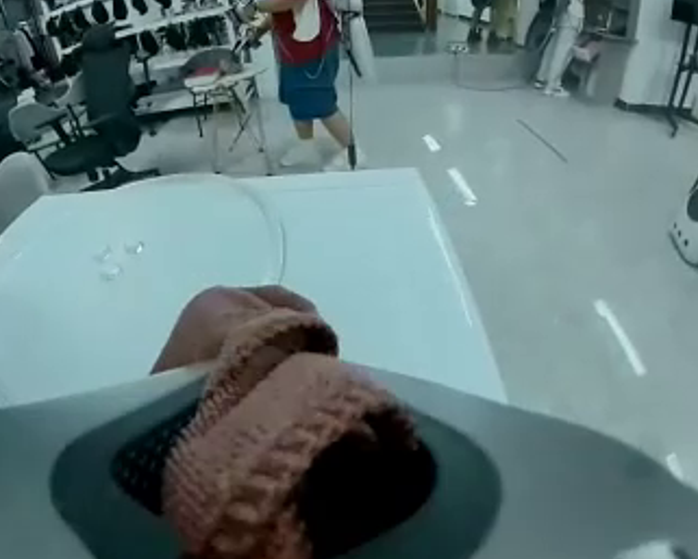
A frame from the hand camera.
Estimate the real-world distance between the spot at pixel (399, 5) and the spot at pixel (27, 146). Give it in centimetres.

Close to 572 cm.

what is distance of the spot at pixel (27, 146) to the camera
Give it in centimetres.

Around 170 cm.

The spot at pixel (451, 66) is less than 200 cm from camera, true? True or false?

False.

